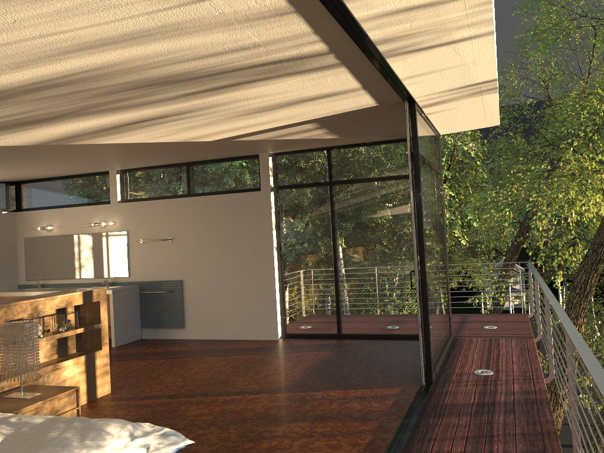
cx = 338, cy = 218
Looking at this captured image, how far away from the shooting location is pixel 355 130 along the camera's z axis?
5319 mm

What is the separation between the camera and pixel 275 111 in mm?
4118

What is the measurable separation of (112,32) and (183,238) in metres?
5.16

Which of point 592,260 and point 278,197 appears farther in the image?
point 592,260

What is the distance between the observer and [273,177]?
7.01 meters

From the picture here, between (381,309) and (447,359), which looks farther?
(381,309)

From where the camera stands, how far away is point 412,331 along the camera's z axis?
6.43 meters

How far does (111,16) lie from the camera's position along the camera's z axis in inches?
89.6

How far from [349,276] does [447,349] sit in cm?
158

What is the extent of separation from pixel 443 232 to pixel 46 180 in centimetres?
620

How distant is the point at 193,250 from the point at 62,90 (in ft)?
14.8

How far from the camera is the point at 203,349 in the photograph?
21.4 feet

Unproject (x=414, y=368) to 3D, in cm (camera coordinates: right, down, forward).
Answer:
(74, 146, 509)

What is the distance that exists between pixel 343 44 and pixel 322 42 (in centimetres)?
15

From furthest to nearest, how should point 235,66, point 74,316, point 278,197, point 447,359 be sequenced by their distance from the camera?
1. point 278,197
2. point 447,359
3. point 74,316
4. point 235,66

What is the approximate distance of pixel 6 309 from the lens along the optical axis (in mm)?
3888

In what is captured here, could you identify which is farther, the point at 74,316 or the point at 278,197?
the point at 278,197

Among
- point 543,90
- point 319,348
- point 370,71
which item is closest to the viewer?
point 370,71

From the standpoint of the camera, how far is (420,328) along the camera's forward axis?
4507 millimetres

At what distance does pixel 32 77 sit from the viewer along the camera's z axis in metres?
2.69

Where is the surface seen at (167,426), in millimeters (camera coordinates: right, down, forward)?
(-1270, 1541, 3862)

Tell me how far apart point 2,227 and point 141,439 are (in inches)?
285

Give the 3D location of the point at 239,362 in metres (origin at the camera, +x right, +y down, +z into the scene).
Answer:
(-1.09, 1.58, 5.74)
